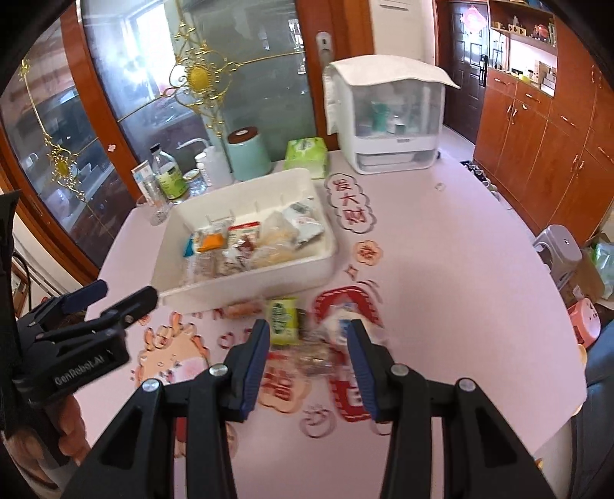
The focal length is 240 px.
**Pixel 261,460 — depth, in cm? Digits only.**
22.8

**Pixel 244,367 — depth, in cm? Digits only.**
7.4

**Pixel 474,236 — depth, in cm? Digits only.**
39.2

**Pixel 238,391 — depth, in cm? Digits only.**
6.4

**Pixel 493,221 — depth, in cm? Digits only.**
40.8

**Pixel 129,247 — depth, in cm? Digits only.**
53.6

